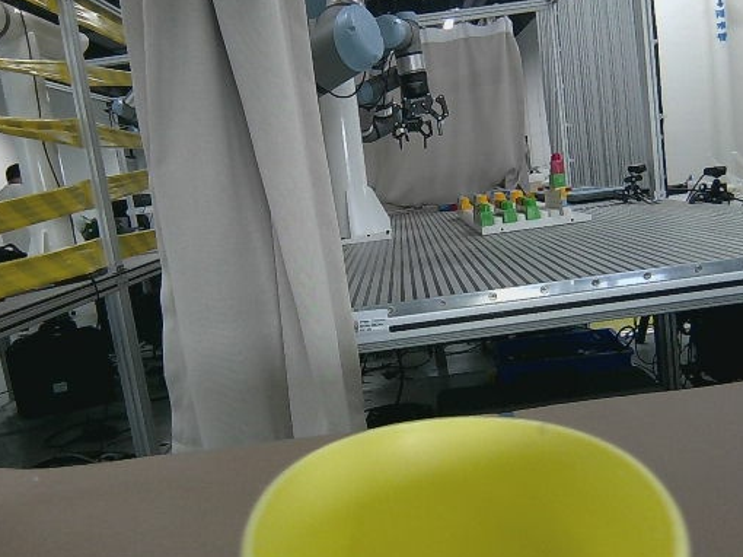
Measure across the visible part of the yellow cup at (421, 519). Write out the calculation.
Actual span ~ 7.8 cm
Opposite edges: (249, 519), (681, 519)
Span in the image = 681 - 249 = 432 px
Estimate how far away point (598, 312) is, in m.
0.949
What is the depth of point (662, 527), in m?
0.120
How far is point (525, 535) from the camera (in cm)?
14.5
